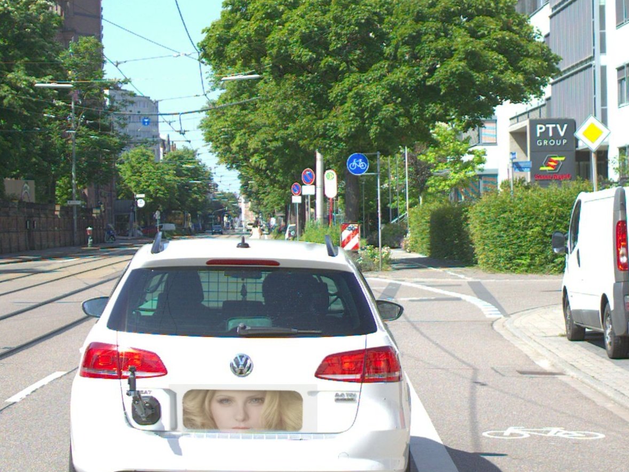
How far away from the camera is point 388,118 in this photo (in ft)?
165

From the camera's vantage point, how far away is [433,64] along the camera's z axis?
51.2 metres

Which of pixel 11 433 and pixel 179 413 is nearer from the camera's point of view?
pixel 179 413

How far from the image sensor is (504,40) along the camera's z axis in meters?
53.1

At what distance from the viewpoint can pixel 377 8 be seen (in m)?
52.1

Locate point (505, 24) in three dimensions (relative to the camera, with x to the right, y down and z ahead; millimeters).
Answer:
(5568, -6141, 53802)

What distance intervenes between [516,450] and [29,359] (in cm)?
838

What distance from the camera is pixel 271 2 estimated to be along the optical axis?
2176 inches

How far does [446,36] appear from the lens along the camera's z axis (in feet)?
171

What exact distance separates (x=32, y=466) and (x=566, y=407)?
5.66 meters

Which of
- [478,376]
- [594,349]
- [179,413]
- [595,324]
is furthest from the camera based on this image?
[595,324]

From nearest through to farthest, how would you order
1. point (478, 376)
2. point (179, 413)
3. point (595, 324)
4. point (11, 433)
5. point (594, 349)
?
point (179, 413), point (11, 433), point (478, 376), point (594, 349), point (595, 324)

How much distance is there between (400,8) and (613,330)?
108 feet

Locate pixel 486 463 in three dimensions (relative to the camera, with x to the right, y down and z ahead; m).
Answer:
(1.11, 1.46, 11.84)

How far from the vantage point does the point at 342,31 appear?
172 feet

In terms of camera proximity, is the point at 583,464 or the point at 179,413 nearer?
the point at 179,413

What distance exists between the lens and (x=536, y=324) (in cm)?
2608

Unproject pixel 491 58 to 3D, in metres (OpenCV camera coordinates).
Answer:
(4.89, -4.89, 51.04)

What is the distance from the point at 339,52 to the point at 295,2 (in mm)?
3741

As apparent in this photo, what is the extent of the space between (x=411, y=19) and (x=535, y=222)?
10.5m

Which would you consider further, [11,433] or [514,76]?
[514,76]

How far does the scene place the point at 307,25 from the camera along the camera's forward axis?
2096 inches

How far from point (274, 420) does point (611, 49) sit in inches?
2670
